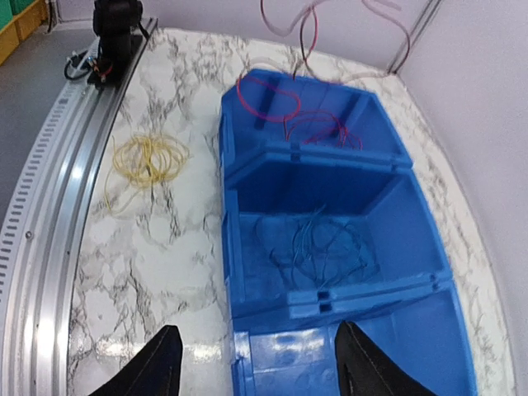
how far to the blue bin located at (418, 330) from gripper tips in each direction
(in centimetres) Right by 19.6 centimeters, then down by 18.3 centimeters, then forward by 11.9 centimeters.
Is the metal rail located at (41, 235) found on the right side of the jaws from the camera's view? No.
From the tips of the fingers, how far forward along the approach axis is the metal rail located at (41, 235) (centimetres)? Approximately 17.3 centimeters.
